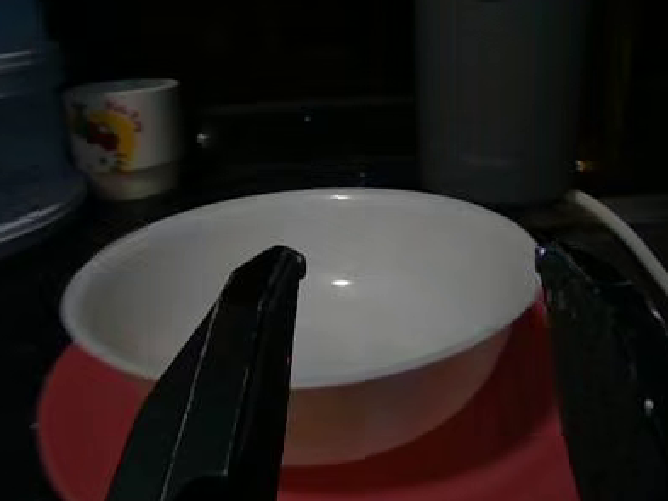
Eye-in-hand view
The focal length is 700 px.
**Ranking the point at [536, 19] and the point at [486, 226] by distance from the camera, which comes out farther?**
The point at [536, 19].

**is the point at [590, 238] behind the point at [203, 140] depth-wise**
No.

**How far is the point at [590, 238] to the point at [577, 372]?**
Roughly 420 mm.

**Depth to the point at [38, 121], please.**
Roughly 448 mm.

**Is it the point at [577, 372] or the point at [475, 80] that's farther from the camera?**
The point at [475, 80].

